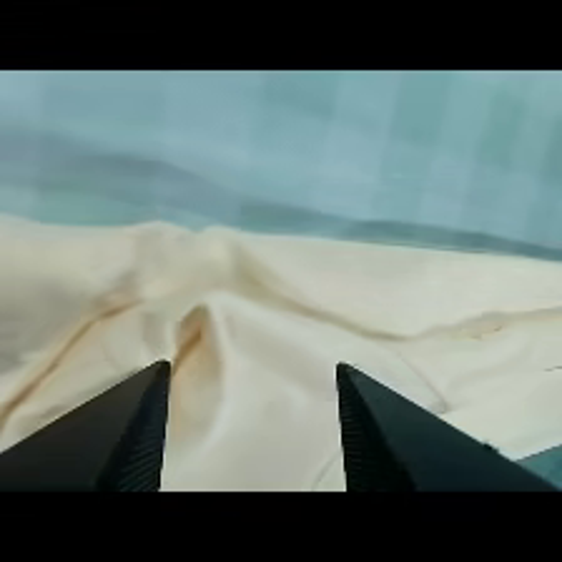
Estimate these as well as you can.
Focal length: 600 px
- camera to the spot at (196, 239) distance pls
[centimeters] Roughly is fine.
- 23 centimeters
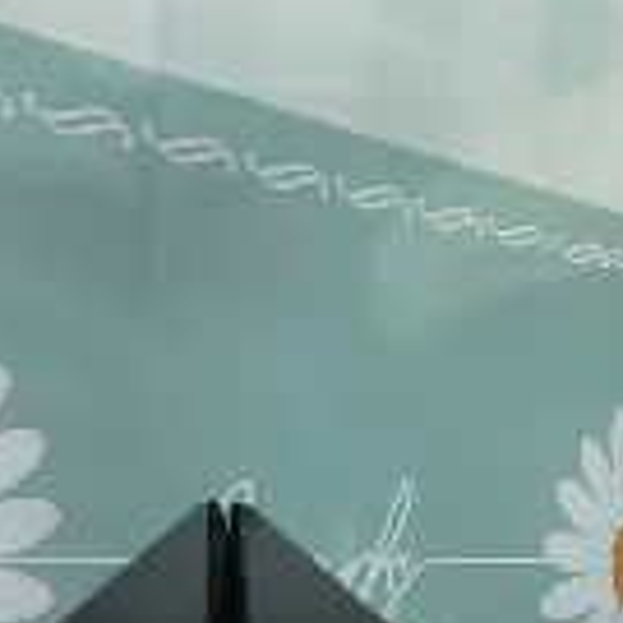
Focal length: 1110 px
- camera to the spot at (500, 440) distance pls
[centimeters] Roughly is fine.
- 39 centimeters
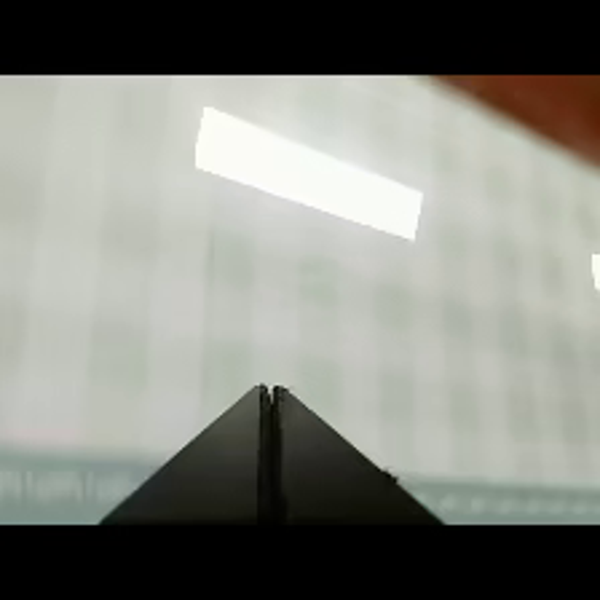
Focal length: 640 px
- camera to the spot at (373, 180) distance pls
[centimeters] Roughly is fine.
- 55 centimeters
